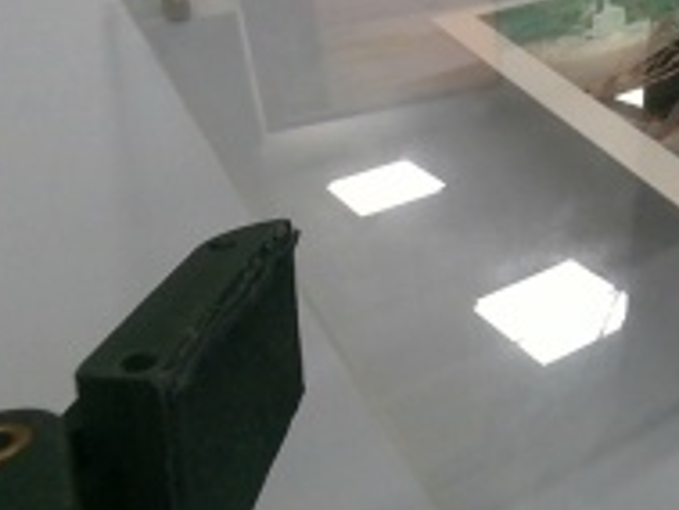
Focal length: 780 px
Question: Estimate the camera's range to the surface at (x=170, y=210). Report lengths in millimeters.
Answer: 212 mm

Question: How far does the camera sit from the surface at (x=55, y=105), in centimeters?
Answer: 23.3 cm

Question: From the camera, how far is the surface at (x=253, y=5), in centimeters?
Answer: 26.4 cm

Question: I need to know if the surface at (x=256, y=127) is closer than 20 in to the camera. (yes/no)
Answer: yes

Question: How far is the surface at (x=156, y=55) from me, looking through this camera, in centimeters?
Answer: 24.7 cm

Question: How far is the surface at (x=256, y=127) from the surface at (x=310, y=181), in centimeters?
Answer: 2.5 cm

